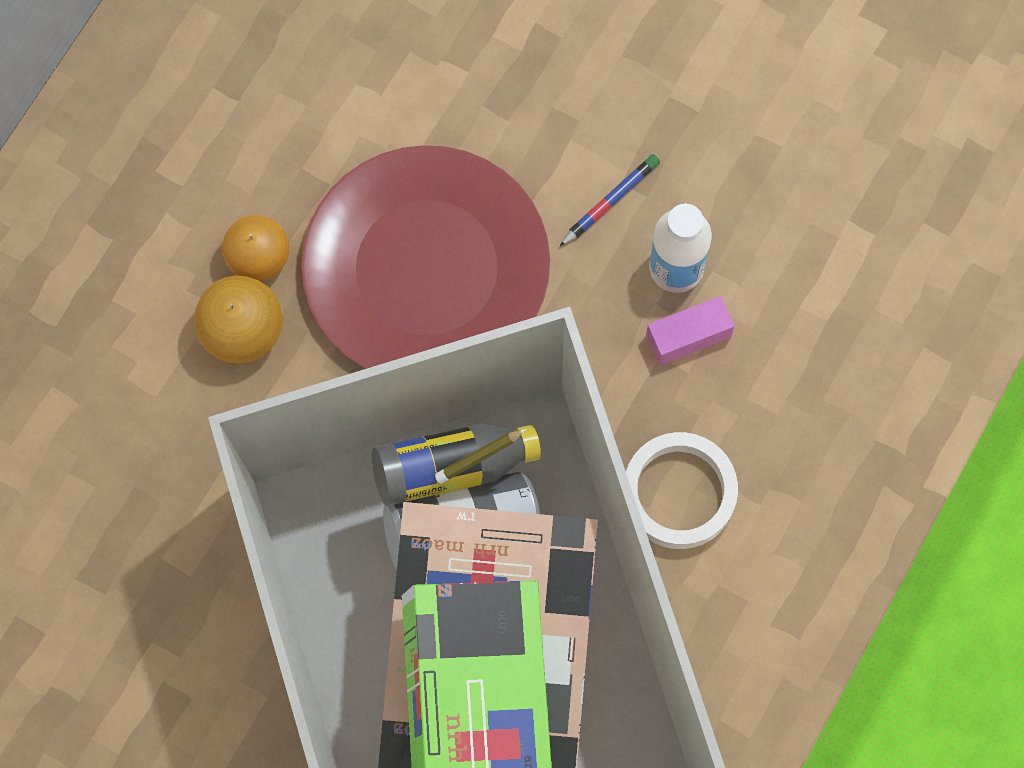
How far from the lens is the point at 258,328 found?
190.9 centimetres

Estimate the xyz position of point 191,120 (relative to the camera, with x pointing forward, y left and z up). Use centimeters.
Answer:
(202.8, 29.7, 24.4)

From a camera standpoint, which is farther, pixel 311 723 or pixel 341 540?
pixel 341 540

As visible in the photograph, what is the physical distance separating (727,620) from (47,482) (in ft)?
2.007

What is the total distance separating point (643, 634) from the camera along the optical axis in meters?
1.896

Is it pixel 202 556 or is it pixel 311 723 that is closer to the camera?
pixel 311 723

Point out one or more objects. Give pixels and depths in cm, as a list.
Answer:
- marker (611, 198): 199.1 cm
- bottle (680, 248): 188.1 cm

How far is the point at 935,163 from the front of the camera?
2007 millimetres

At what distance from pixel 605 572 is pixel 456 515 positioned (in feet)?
0.654

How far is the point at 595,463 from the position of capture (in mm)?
1858

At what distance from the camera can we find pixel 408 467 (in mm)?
1789

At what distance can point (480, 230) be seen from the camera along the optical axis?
1.992m

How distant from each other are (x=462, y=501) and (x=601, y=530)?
0.525ft

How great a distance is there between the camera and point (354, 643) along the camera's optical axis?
1.897m

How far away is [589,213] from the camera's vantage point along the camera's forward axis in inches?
78.27

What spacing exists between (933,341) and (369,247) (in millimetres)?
515

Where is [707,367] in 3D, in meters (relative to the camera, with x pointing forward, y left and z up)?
(1.960, -0.175, 0.015)

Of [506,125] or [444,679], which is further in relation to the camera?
[506,125]
